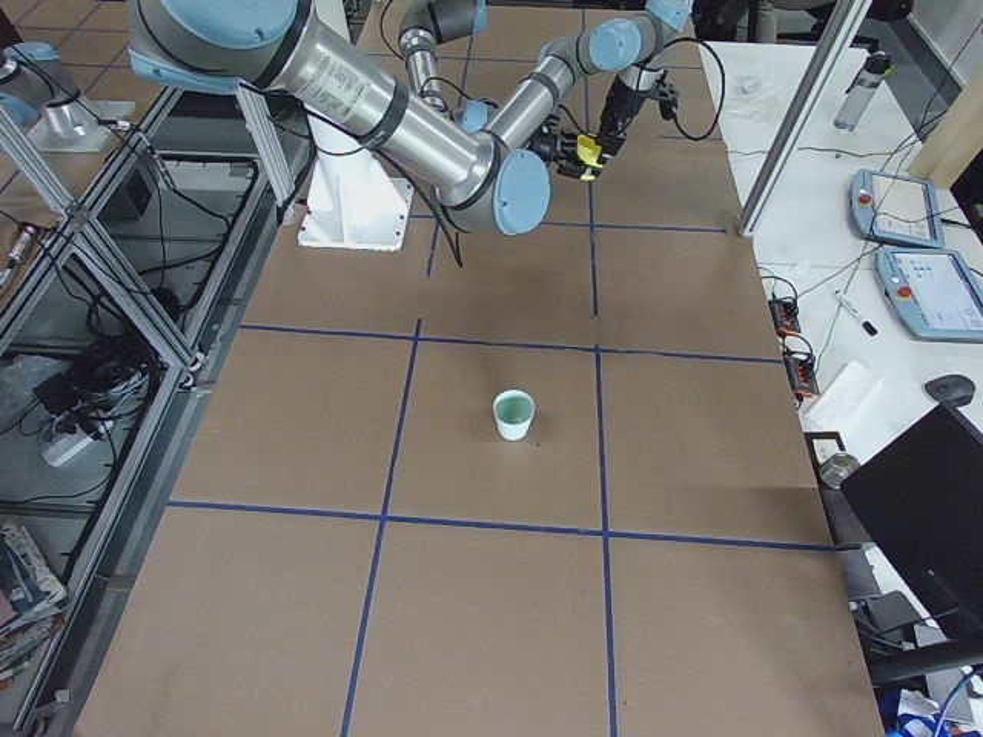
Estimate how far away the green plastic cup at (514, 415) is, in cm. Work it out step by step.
Edges: (514, 389), (514, 441)
Actual span ≈ 10.2 cm
Span in pixels = 441 - 389 = 52 px
Focal length ≈ 570 px
Distance = focal length * actual span / span in pixels = 570 * 10.2 / 52 = 111.8 cm
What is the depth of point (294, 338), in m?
1.257
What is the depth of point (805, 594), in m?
0.947
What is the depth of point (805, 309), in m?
1.435
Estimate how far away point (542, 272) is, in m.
1.366
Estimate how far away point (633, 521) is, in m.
1.018
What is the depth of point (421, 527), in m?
1.010
